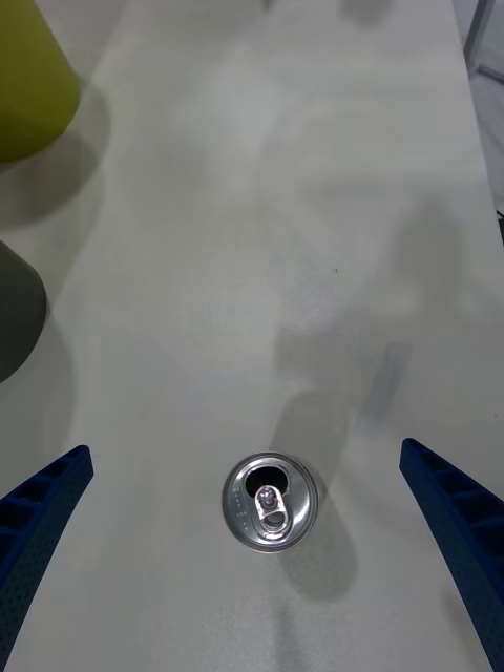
The photo places the surface at (391,135) at a depth of 39.2 cm.
The z-distance from the camera to the surface at (402,511) is 29.7 cm.
The surface at (125,603) has a depth from the camera of 31.9 cm.
From the look of it, the surface at (126,415) is 36.5 cm from the camera.
The distance between the lens and the surface at (272,344) is 35.6 cm.
From the look of it, the surface at (133,456) is 35.3 cm from the camera.
From the viewpoint of this photo, the surface at (457,429) is 30.5 cm away.
